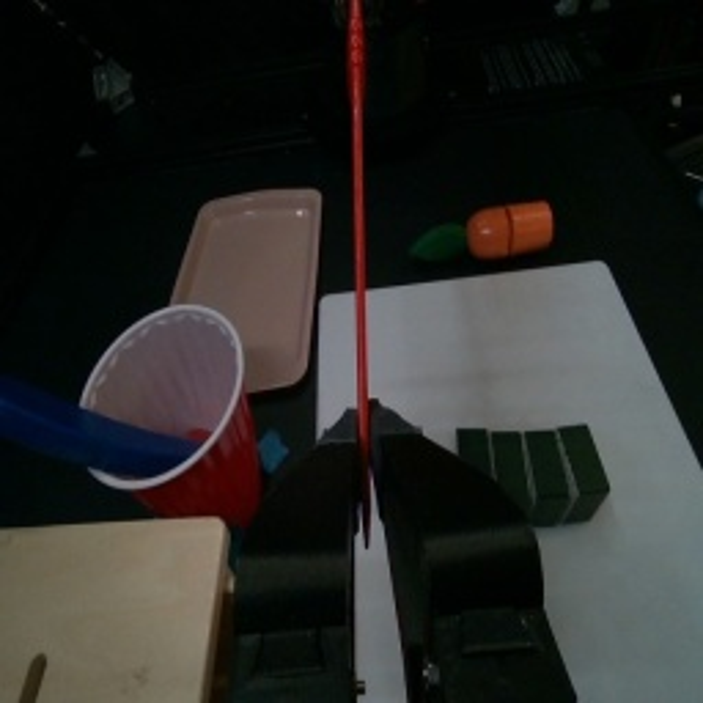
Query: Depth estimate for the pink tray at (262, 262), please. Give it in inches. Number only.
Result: 16.1
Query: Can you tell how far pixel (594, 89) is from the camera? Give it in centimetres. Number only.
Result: 46.9
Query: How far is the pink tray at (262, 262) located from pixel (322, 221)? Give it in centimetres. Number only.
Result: 7.1
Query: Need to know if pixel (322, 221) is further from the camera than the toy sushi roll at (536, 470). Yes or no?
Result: Yes.
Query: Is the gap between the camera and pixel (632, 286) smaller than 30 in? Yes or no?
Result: Yes.
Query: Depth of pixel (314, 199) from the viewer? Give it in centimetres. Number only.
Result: 43.3
